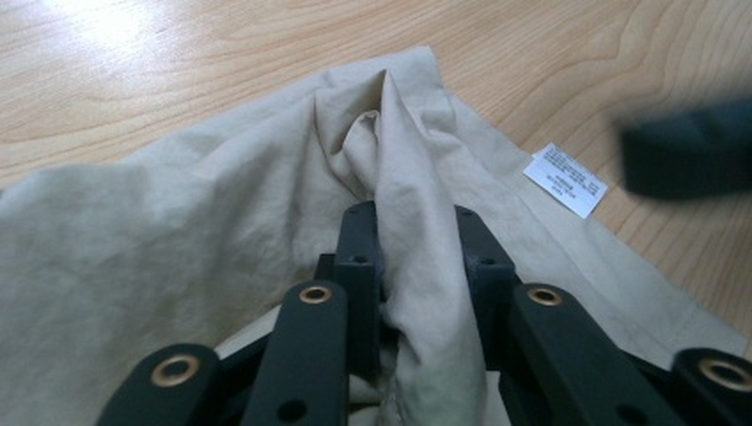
By my estimate, the label seen at (566, 178) is 5.6 inches from the camera.
Seen from the camera, the tan cloth seen at (180, 233) lies at a depth of 3.4 inches.
